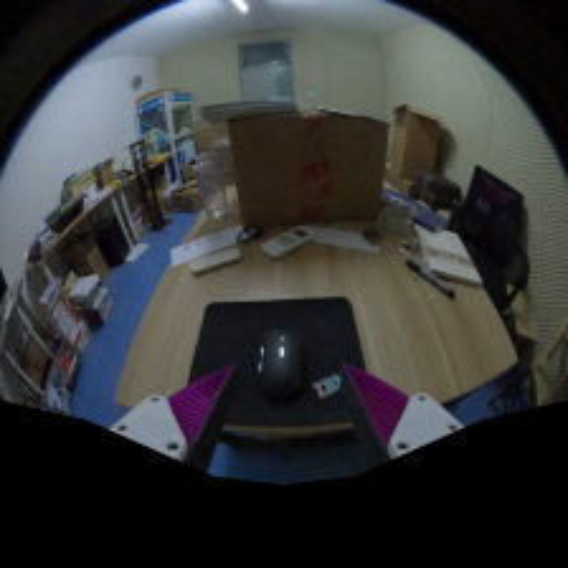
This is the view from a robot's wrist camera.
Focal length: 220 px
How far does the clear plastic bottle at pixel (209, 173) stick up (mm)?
Roughly 190 mm
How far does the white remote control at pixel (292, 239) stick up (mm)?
Roughly 16 mm
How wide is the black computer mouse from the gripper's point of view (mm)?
Roughly 52 mm
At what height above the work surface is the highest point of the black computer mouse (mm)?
Roughly 43 mm
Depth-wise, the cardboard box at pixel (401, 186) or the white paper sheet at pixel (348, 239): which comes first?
The white paper sheet
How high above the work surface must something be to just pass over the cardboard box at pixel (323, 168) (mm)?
Roughly 285 mm
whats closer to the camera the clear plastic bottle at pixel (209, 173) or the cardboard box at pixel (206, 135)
The clear plastic bottle
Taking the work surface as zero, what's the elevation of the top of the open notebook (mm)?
Roughly 18 mm
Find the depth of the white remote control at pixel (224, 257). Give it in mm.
Roughly 487 mm
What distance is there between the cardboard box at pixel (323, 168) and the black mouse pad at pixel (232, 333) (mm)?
Roughly 431 mm
